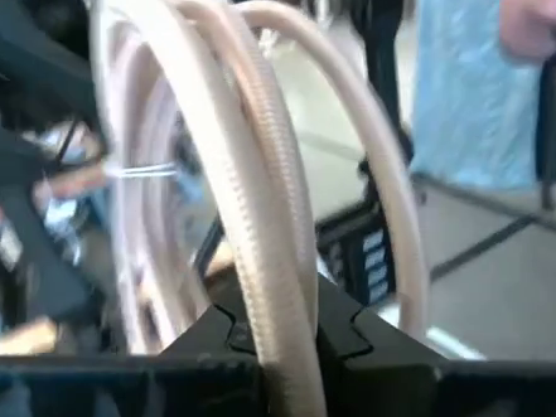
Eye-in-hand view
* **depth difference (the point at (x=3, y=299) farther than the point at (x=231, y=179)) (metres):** 1.7
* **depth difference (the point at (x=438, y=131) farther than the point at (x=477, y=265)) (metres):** 0.6
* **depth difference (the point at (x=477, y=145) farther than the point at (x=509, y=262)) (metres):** 0.5
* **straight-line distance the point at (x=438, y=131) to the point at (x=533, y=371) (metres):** 2.7
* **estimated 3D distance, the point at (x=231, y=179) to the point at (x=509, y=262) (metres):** 2.1
